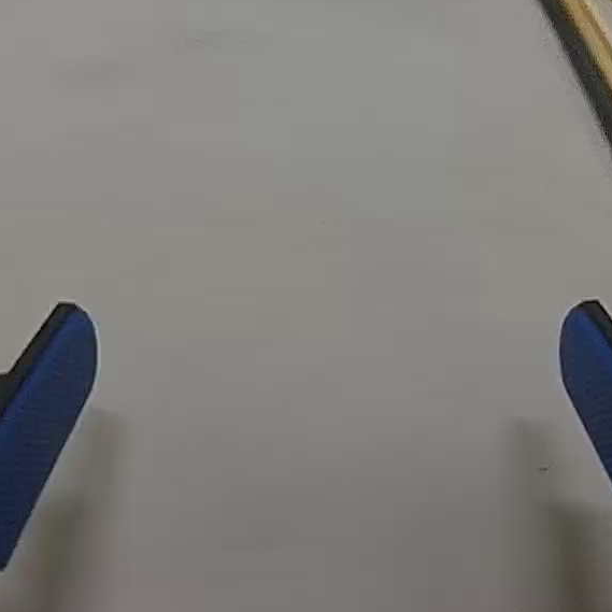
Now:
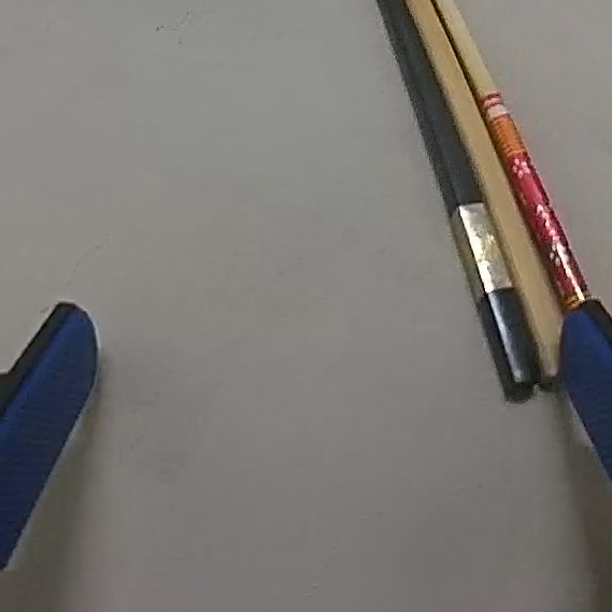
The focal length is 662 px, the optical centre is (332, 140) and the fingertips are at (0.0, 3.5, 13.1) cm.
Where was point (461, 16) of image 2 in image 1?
[611, 38]
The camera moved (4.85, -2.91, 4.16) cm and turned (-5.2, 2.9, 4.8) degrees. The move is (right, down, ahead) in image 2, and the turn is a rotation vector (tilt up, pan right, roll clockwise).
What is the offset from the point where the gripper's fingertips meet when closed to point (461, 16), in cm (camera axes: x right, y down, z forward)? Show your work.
Same point in image 1: (611, 38)
Lens distortion: too large to triangulate
Depth by eye ≈ 17.5 cm
Right of the camera ≈ 3.5 cm
Down from the camera ≈ -3.4 cm
From the fingertips = (right, down, depth) - fingertips = (3.5, -3.4, 17.5) - (0.0, 3.5, 13.1) = (3.5, -6.9, 4.4) cm
Would the fingertips close on that exact spot? no
